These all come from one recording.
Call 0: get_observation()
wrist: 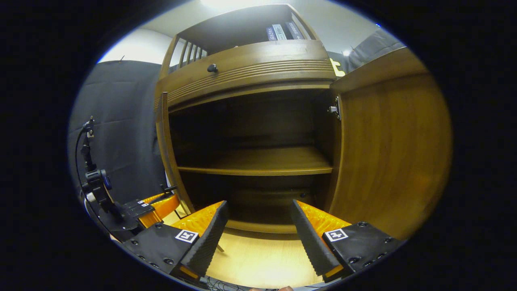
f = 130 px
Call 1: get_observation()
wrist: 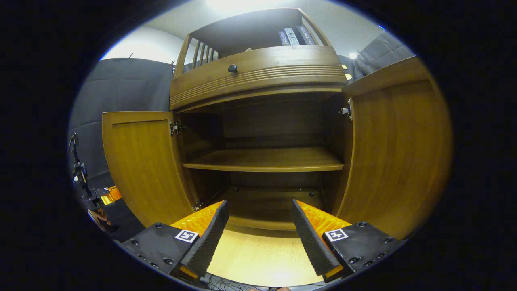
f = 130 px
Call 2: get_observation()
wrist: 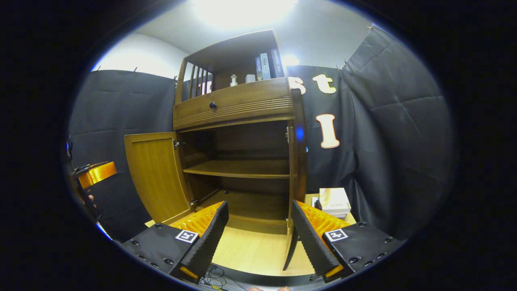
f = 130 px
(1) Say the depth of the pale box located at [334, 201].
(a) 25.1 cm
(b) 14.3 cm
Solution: a
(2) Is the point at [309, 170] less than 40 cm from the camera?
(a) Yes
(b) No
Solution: b
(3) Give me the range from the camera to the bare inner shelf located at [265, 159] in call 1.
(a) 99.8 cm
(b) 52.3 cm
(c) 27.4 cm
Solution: c
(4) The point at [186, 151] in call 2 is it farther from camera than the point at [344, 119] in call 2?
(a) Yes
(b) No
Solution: b
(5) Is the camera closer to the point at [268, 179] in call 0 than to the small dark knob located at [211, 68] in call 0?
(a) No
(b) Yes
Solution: a
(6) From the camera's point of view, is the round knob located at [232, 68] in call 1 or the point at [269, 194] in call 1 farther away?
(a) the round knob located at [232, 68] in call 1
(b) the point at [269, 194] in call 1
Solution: b
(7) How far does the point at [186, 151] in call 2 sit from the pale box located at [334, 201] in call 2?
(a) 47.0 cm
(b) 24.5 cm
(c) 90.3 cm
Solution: a
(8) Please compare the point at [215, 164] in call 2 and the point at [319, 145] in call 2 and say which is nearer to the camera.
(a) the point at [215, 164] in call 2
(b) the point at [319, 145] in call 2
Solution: a
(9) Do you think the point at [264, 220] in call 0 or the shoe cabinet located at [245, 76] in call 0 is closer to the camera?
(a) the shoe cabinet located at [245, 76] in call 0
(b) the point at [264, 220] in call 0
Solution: a
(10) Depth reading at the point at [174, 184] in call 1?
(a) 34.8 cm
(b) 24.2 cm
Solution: b
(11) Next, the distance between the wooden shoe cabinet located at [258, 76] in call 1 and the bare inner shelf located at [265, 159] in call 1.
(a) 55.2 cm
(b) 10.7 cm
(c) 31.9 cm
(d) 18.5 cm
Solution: d
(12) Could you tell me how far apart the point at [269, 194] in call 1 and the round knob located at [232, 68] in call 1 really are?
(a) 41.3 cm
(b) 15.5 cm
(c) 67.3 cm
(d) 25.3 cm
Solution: a
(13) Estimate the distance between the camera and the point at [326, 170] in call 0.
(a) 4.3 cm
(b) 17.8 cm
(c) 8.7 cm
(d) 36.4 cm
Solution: b
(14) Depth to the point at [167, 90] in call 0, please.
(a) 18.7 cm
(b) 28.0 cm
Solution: a
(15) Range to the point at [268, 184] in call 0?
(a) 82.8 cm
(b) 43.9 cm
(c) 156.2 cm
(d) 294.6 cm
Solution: b
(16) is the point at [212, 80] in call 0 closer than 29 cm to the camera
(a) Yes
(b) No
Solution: a
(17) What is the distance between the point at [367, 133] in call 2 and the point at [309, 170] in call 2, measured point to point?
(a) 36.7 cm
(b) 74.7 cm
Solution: a
